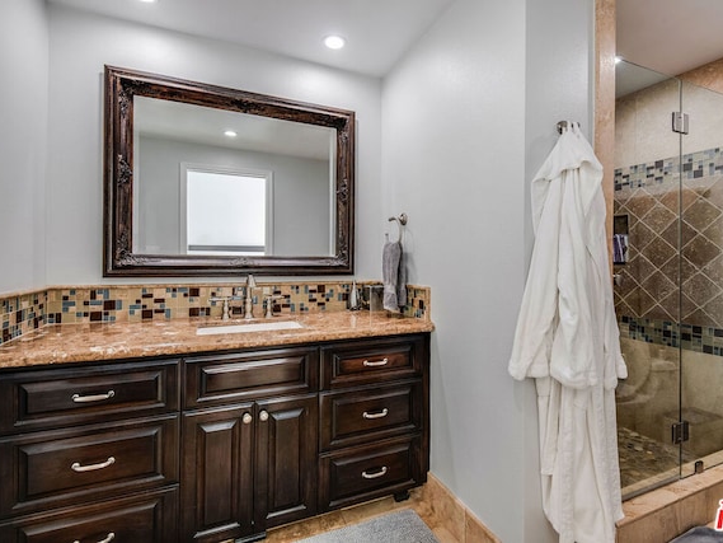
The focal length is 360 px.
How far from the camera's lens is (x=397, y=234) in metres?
2.25

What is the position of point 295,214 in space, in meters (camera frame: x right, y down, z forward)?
(-0.41, -0.36, 2.26)

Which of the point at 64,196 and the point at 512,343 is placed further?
the point at 64,196

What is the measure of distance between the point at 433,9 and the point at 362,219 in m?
1.19

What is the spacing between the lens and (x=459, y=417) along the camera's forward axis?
1.67m

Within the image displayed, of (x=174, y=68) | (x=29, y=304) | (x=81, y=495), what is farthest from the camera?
(x=174, y=68)

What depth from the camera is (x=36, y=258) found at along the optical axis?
5.58 ft

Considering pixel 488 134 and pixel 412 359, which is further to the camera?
pixel 412 359

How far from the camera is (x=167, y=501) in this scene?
141 cm

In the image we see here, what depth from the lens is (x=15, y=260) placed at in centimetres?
150

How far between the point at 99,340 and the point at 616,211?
2647mm

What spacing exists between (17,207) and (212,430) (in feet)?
3.97

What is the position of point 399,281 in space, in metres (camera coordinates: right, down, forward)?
(0.22, 0.06, 2.08)

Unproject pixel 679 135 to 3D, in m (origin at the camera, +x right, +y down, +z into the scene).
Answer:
(1.79, -0.76, 1.97)

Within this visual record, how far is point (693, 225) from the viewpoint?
2030 mm

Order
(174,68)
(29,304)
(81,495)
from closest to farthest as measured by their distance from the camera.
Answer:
(81,495) < (29,304) < (174,68)

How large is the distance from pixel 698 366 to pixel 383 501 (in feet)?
6.51

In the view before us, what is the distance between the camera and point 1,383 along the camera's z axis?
1212 mm

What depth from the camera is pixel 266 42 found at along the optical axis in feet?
6.77

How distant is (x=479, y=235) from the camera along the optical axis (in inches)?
60.6

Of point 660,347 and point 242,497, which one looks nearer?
point 242,497

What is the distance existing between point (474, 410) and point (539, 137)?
1149mm

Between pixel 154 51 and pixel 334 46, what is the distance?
967mm
